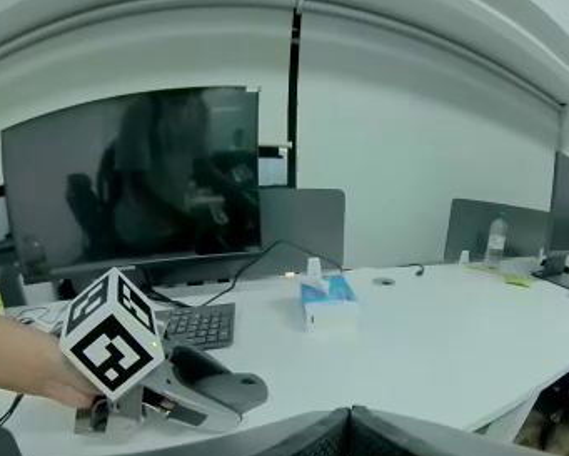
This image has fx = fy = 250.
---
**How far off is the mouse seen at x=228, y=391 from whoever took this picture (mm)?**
263 mm

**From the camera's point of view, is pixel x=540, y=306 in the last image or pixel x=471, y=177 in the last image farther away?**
Pixel x=471, y=177 in the last image

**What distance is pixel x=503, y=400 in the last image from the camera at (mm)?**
192 mm

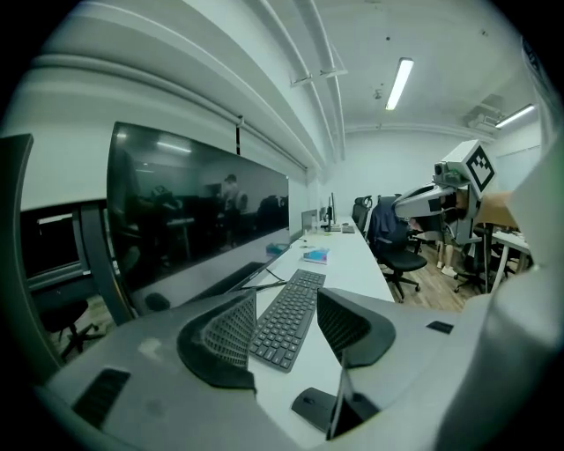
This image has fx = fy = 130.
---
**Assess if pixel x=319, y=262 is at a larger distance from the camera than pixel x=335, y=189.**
No

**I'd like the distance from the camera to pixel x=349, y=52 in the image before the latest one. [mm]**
919 mm

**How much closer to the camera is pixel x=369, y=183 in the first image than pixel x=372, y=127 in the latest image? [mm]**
1315 mm

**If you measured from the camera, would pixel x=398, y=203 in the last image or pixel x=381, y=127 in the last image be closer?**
Pixel x=398, y=203 in the last image

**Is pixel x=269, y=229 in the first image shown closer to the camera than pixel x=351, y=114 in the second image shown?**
Yes

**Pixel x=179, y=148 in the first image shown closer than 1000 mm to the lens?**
Yes

